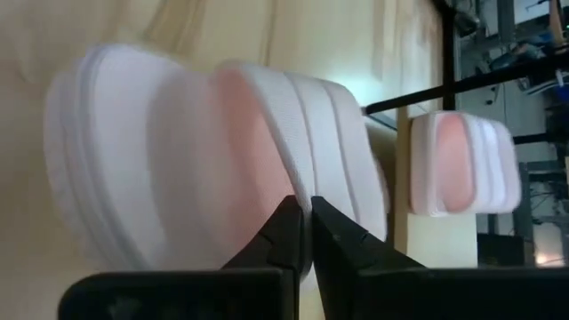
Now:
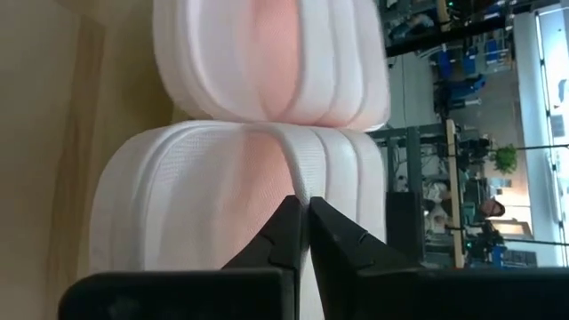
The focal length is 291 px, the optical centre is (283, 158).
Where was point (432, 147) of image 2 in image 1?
[545, 186]
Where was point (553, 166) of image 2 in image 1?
out of view
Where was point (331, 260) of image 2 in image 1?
on the gripper
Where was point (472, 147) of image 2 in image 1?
out of view
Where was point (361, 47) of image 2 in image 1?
[502, 166]
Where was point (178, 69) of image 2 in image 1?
[422, 196]
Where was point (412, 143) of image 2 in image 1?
hidden
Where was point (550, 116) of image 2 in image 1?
out of view
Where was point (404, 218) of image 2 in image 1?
[509, 264]
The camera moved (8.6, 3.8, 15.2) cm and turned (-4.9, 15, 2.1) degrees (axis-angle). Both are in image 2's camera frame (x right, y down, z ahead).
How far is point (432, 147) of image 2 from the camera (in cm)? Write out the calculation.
In image 1: (545, 186)
Lens distortion: small
With the camera's turn undone = (545, 186) rotated by (4.9, -15, -2.1) degrees = (431, 152)
Shift in y = 152 - 147 = 5 px, too small to triangulate
Depth by eye: about 265.1 cm
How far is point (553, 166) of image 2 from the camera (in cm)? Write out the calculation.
In image 1: out of view, so can't triangulate
Depth by eye: about 366.3 cm
